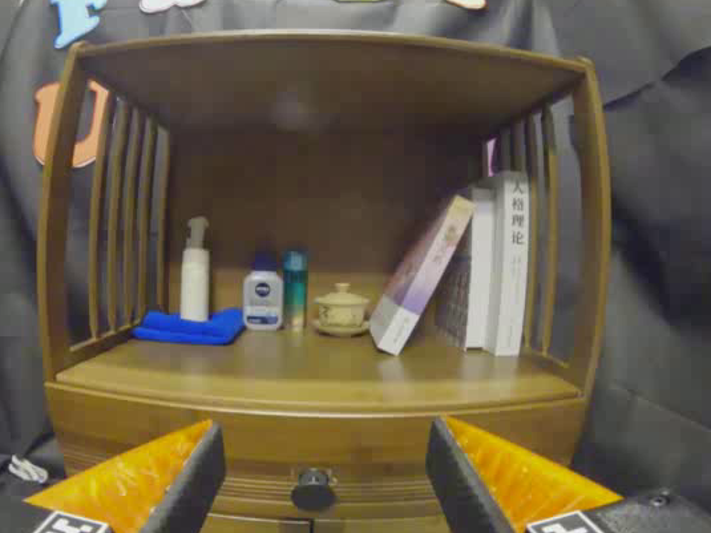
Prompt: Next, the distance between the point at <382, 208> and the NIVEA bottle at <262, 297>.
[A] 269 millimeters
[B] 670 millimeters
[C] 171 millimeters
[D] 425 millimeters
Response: [A]

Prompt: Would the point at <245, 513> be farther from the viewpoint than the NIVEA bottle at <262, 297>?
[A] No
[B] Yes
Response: [A]

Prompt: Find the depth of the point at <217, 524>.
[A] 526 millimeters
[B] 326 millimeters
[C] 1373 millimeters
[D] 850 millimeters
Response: [B]

